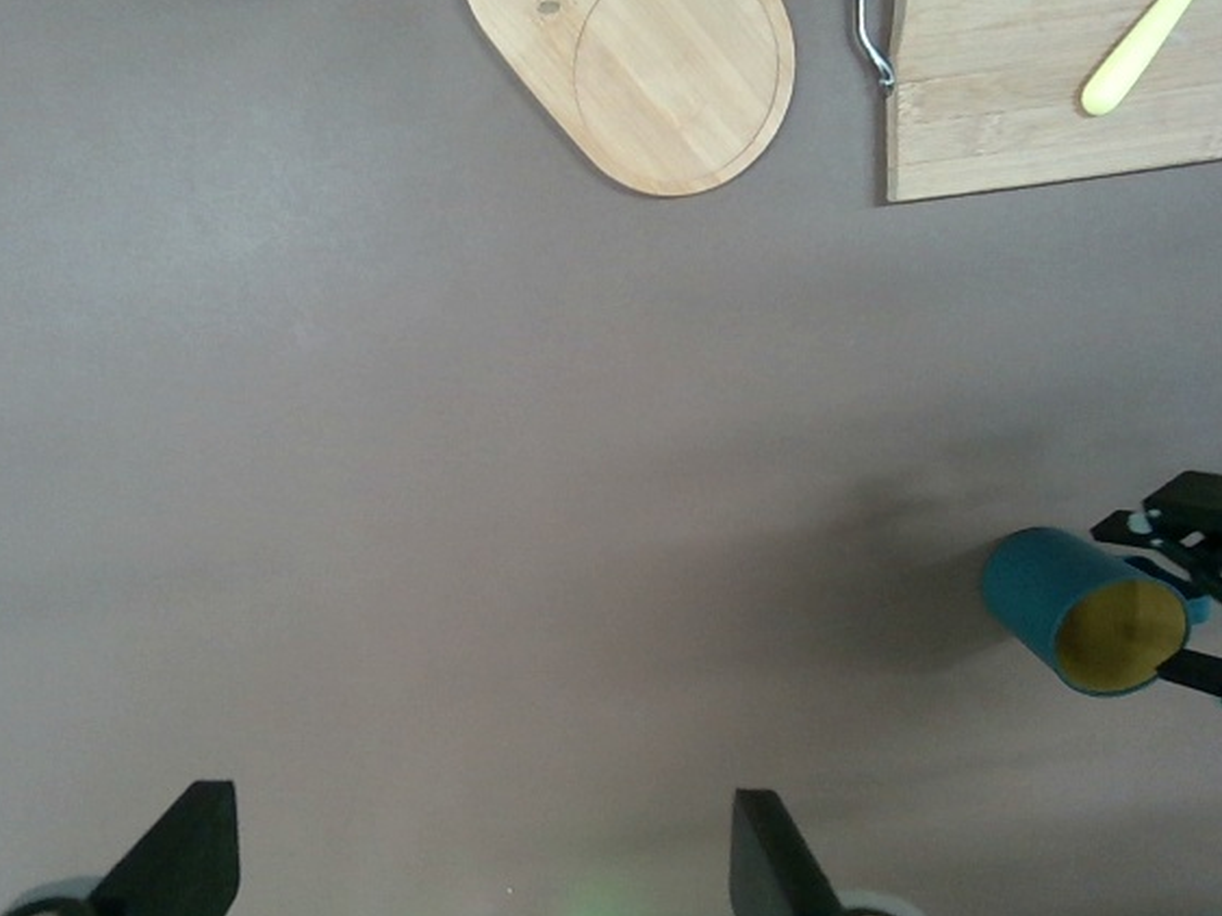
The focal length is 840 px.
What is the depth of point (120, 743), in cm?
64.5
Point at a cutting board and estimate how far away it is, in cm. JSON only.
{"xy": [993, 61], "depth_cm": 47.8}
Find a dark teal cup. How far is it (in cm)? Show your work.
Position in the image: (1092, 617)
Edge pixels: (1052, 667), (1111, 555)
Apparent size = √((1111 − 1052)² + (667 − 555)²) = 127 px
Actual size ≈ 7.9 cm
Depth = focal length × actual size / apparent size = 840 × 7.9 / 127 = 52.3 cm
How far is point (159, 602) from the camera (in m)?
0.607
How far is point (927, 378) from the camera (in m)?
0.552
